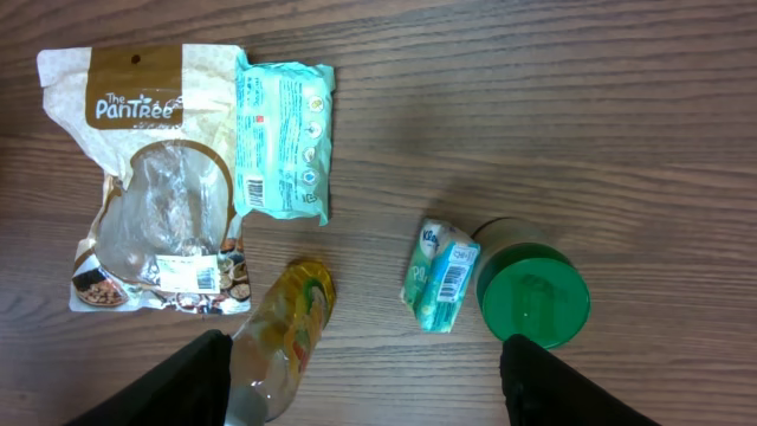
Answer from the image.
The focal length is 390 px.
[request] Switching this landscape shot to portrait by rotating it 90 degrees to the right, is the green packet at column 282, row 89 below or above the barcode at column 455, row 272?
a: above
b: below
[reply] a
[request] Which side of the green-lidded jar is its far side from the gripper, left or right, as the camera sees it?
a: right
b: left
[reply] a
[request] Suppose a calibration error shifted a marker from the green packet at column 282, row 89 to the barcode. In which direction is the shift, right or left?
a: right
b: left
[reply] a
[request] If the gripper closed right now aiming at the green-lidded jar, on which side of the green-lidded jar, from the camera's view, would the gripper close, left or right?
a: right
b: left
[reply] b
